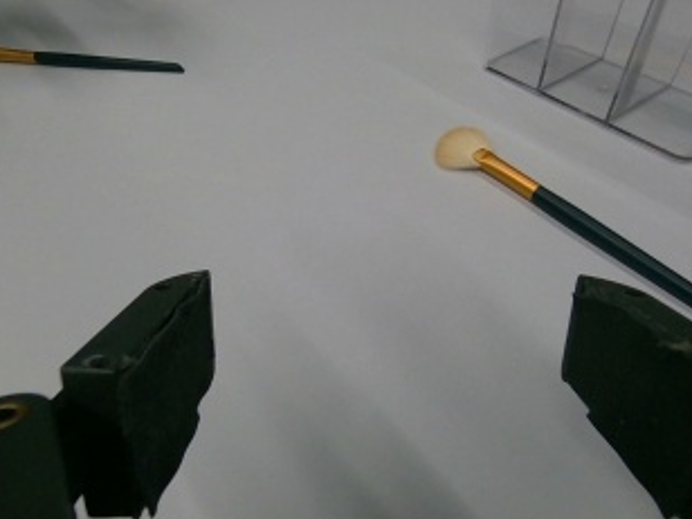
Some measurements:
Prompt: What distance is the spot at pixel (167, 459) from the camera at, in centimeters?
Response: 7.6 cm

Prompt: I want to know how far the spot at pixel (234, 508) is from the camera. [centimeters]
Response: 13.5 cm

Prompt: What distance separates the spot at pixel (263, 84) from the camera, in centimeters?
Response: 29.6 cm

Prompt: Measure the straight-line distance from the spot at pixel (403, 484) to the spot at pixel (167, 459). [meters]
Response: 0.082 m

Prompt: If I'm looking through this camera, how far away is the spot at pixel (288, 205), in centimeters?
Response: 22.0 cm

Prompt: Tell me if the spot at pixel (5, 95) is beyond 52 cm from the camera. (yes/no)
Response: no

